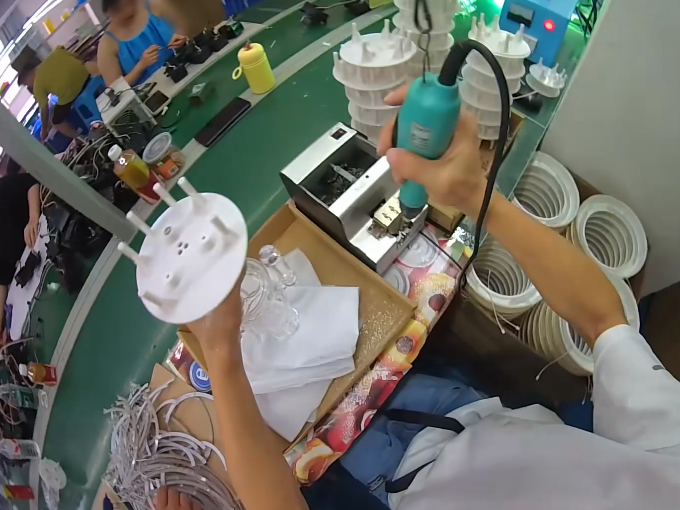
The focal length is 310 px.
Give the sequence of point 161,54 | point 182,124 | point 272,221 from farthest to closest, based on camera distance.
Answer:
point 161,54, point 182,124, point 272,221

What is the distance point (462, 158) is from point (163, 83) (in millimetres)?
1124

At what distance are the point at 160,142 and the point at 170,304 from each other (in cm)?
59.1

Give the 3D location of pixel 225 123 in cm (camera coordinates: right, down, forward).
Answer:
(-30.0, -33.0, 69.3)

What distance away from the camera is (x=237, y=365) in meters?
0.270

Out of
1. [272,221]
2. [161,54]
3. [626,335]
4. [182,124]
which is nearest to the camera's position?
[626,335]

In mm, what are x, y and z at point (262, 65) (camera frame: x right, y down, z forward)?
(-212, -471, 646)

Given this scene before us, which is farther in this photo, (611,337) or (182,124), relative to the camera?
(182,124)

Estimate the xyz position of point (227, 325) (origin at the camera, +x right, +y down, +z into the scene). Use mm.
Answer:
(-100, 61, 253)

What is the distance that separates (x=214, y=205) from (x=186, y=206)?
0.089 ft

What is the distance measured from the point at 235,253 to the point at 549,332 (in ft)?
1.872

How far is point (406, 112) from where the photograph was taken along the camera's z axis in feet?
0.644

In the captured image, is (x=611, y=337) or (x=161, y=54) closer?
(x=611, y=337)

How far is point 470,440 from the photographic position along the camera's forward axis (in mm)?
367

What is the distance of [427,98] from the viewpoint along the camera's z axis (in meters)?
0.177

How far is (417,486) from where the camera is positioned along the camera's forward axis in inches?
13.73

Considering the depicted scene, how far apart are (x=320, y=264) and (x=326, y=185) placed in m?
0.137

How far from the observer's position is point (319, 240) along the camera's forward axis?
535mm

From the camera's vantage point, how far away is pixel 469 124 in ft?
0.691

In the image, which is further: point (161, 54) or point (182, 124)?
point (161, 54)

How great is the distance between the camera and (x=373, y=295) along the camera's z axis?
483 mm

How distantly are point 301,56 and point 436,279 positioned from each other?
71.9 centimetres

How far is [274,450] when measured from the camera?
283 millimetres
